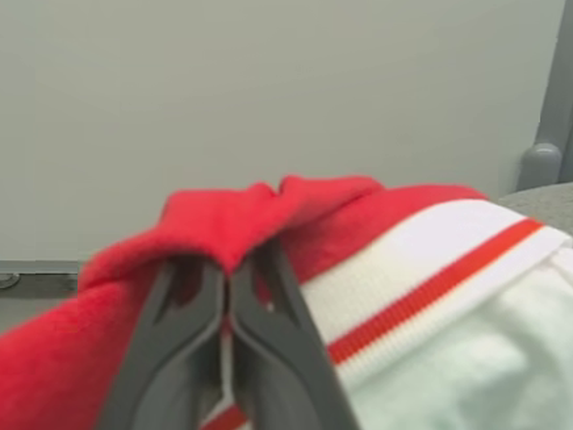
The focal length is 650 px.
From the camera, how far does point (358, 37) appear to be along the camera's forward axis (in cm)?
64.0

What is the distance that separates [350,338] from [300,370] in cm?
4.3

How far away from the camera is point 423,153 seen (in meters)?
0.716

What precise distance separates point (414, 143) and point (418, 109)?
40mm

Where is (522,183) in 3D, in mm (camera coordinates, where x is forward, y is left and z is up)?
(731, -253, 35)

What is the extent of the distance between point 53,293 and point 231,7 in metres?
0.466

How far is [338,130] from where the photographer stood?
69.6cm

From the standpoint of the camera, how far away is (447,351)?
0.123 m

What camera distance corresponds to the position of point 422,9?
62.8 cm

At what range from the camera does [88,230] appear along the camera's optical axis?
0.760 metres

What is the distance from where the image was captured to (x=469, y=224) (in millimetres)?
126

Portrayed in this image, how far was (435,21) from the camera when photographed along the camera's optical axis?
0.635 metres

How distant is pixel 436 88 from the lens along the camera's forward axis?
0.674 m

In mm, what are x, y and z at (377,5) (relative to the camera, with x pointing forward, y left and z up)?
(624, -88, 201)

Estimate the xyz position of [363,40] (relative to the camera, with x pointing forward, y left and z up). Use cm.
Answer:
(64.2, -7.6, 17.3)

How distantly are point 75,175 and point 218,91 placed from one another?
19.8 centimetres
